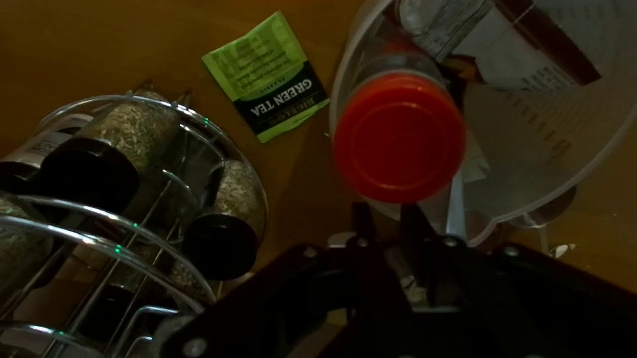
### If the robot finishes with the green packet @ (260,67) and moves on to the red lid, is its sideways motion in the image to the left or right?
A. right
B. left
A. right

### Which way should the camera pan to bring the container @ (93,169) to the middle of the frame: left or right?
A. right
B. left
B. left

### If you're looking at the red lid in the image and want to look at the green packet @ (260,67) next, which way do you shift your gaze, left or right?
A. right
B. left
B. left

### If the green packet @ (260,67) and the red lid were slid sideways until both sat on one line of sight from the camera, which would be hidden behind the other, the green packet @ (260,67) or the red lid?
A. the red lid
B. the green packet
B. the green packet

